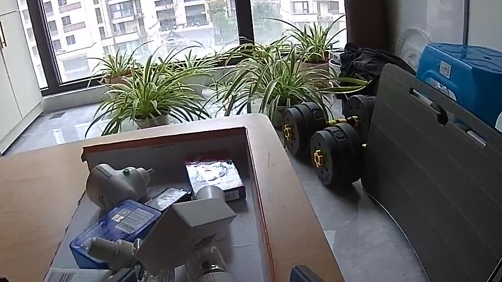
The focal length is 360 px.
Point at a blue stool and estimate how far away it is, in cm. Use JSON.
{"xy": [487, 81], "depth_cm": 54.0}
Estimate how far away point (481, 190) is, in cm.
54.4
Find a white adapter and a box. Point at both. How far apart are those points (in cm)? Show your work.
White adapter: pixel (109, 186), depth ≈ 40.1 cm
Box: pixel (220, 174), depth ≈ 43.6 cm
Offset across the image ≈ 13.0 cm
Depth offset = 43.6 - 40.1 = 3.5 cm
Straight-line distance = √(offset across the image² + depth offset²) = √(13.0² + 3.5²) = 13.5 cm
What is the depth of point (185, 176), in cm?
48.1
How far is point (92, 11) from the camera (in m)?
1.904
